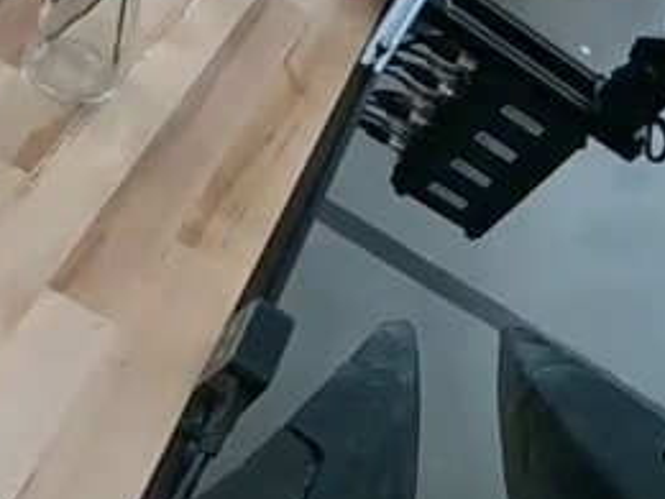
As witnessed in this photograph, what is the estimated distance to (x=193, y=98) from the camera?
1.874ft

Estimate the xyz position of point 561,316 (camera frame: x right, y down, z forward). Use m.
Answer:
(0.548, 0.158, 1.950)

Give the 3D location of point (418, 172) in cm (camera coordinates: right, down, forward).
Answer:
(9.1, -8.1, 86.8)

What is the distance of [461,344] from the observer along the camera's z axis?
174.3 cm

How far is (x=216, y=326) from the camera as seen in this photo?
48.5 cm

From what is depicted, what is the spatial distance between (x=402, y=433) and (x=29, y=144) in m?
0.458

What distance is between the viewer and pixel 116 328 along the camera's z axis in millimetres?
456

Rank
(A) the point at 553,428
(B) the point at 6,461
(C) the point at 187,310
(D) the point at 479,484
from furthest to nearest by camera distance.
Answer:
1. (D) the point at 479,484
2. (C) the point at 187,310
3. (B) the point at 6,461
4. (A) the point at 553,428

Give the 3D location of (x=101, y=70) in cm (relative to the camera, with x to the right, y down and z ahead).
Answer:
(-14.9, -11.6, 54.3)

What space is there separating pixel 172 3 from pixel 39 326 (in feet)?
0.925

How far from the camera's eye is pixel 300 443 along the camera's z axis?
0.073 meters

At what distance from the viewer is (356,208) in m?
1.814

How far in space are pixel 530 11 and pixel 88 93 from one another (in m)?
2.392

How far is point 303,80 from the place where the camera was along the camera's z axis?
63.4 cm

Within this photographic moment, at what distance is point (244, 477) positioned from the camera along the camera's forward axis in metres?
0.068

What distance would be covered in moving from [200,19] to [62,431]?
1.082 feet

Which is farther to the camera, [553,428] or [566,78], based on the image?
[566,78]

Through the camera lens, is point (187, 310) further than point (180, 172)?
No

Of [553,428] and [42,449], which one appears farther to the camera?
[42,449]

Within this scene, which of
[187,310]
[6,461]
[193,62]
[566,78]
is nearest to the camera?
[6,461]

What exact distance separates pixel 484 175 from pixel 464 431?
2.968ft

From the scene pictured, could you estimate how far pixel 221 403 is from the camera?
0.430 metres

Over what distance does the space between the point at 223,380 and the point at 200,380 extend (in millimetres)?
34
